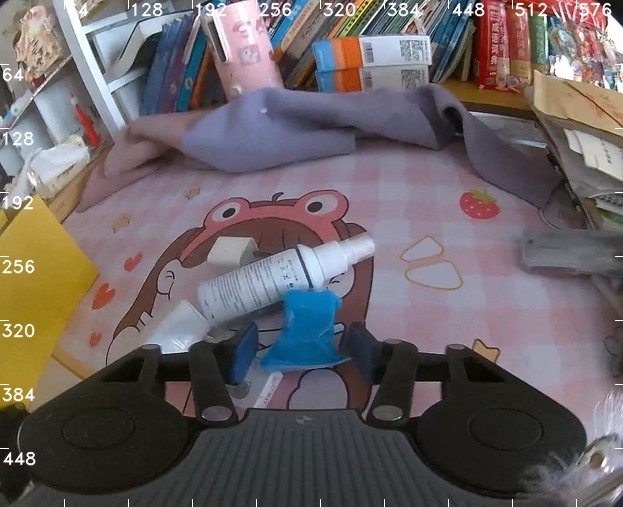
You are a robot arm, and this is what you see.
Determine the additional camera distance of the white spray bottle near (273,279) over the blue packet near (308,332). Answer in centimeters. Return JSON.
{"estimate_cm": 3.7}
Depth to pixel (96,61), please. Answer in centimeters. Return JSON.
{"estimate_cm": 33.3}
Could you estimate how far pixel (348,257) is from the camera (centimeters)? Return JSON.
{"estimate_cm": 18.0}
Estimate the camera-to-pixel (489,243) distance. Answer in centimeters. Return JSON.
{"estimate_cm": 18.4}
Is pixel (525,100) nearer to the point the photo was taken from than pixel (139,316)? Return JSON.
{"estimate": false}
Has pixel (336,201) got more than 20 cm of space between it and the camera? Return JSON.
{"estimate": true}
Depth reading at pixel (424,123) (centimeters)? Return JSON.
{"estimate_cm": 25.7}
